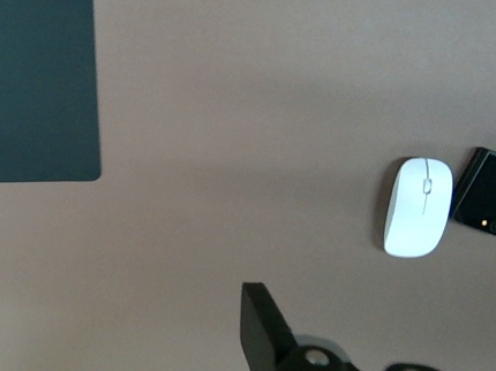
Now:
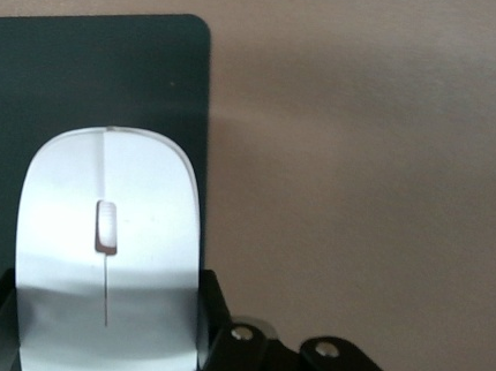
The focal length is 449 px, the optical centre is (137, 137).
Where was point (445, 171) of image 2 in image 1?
[209, 55]
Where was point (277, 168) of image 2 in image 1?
[129, 56]
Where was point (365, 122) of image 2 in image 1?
[169, 32]
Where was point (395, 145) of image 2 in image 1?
[184, 43]
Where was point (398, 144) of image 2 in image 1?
[185, 42]
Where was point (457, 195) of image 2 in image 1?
[216, 67]
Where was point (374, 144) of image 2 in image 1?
[174, 42]
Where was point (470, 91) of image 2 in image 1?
[215, 15]
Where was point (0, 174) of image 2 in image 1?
out of view
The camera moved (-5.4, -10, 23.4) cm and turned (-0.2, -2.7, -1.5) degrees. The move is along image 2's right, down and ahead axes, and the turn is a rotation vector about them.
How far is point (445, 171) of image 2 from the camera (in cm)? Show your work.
Same point in image 1: (209, 55)
Lens distortion: small
With the camera's turn undone = (209, 55) rotated by (0.2, 2.7, 1.5) degrees = (233, 55)
Shift in x = 233 - 445 = -212 px
Pixels from centre = 233 - 137 = 96 px
Depth = (focal length · move right - pixels from centre · move ahead) / shift = (449 · (-5.4) - 96 · 23.4) / (-212) = (-2424.6 - 2246.4) / (-212) = -4671 / (-212) = 22.0 cm
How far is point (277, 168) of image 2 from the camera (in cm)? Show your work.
Same point in image 1: (129, 56)
Lens distortion: small
With the camera's turn undone = (129, 56) rotated by (0.2, 2.7, 1.5) degrees = (152, 54)
Shift in x = 152 - 277 = -125 px
Pixels from centre = 152 - 137 = 15 px
Depth = (focal length · move right - pixels from centre · move ahead) / shift = (449 · (-5.4) - 15 · 23.4) / (-125) = (-2424.6 - 351) / (-125) = -2775.6 / (-125) = 22.2 cm
